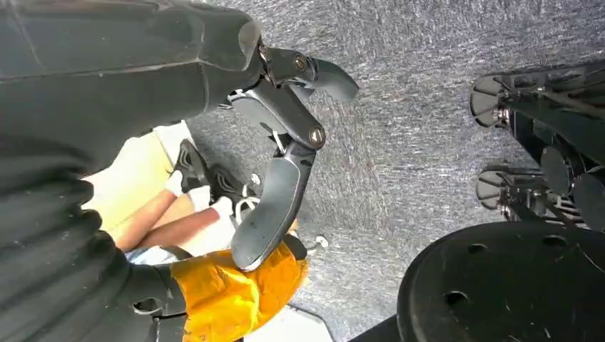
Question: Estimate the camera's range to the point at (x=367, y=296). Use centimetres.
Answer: 113.8 cm

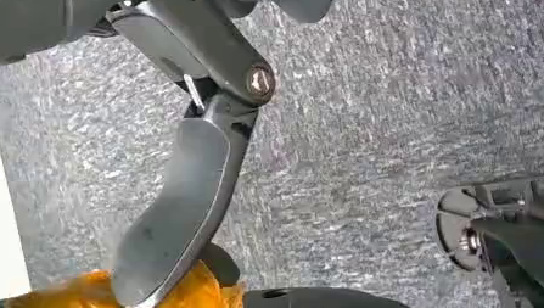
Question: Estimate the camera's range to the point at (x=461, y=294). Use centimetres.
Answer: 63.2 cm

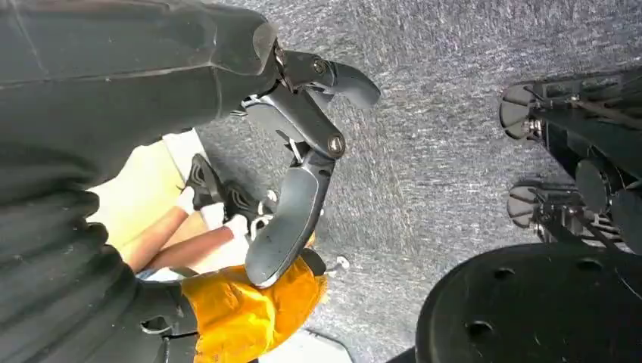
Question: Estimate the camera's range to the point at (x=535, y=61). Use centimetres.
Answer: 50.8 cm

